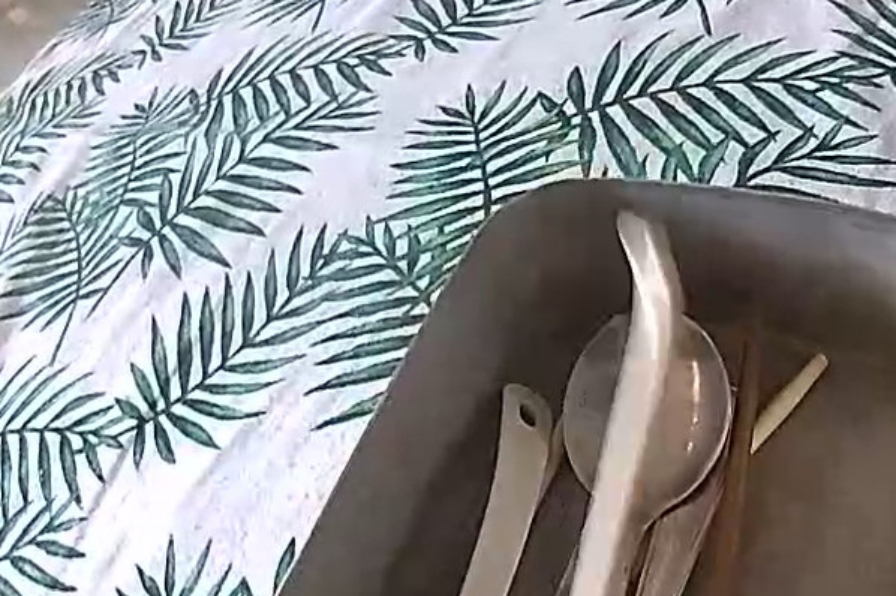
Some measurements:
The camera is 206 millimetres above the table.
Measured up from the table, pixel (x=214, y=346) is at 0 millimetres.
